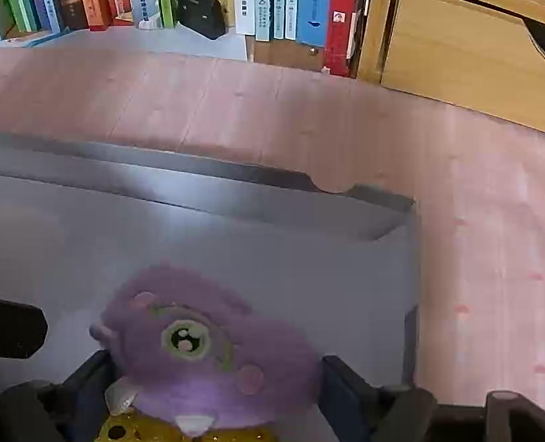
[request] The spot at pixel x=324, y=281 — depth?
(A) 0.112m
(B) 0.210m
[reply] B
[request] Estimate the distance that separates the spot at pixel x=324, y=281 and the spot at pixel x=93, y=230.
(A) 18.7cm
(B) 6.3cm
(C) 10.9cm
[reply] C
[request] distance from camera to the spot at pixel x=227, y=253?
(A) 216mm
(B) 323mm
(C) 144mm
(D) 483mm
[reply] A
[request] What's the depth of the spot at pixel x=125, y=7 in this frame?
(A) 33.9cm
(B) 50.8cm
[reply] A
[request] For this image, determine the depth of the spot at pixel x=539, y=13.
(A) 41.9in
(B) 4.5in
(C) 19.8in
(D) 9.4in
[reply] D
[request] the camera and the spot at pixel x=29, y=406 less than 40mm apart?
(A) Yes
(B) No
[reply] B
